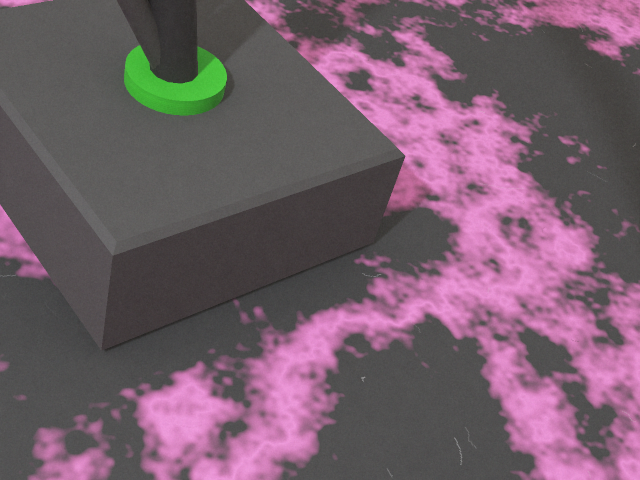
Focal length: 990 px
Query: Say whether the spot at pixel <242, 56> is located less than 10 centimeters from the camera that shot this.
Result: No
Query: The spot at pixel <347, 75> vs the spot at pixel <92, 67>: is the first one nearer the camera?
Result: No
Query: Does the gap between the lens and the spot at pixel <187, 41> exceed 20 centimeters?
Result: Yes
Query: At what distance from the camera does the spot at pixel <31, 60> appear?
Result: 27.7 centimeters
Query: What's farther from the viewpoint: the spot at pixel <80, 274> or the spot at pixel <592, 321>?
Result: The spot at pixel <592, 321>
Query: Give an estimate of the distance between the spot at pixel <242, 56> and the spot at pixel <80, 274>.
Result: 8.8 centimeters
